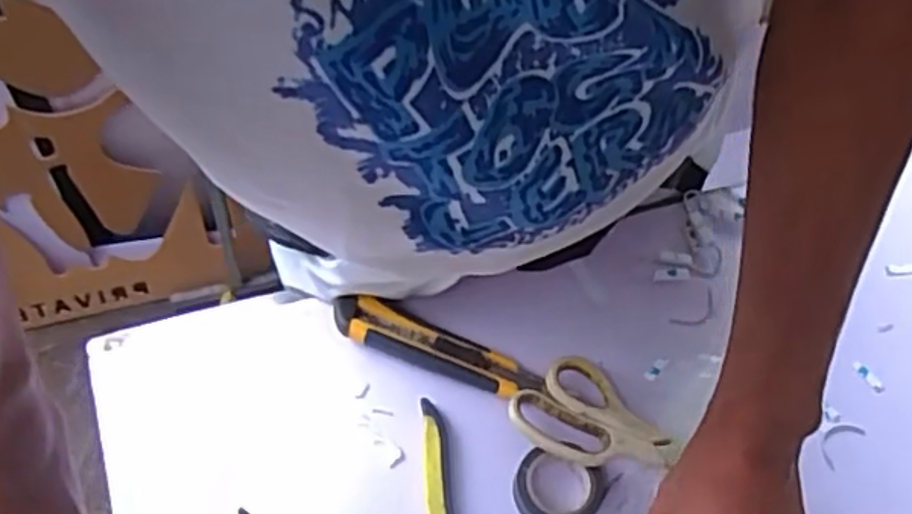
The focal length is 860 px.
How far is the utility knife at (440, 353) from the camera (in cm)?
58.1
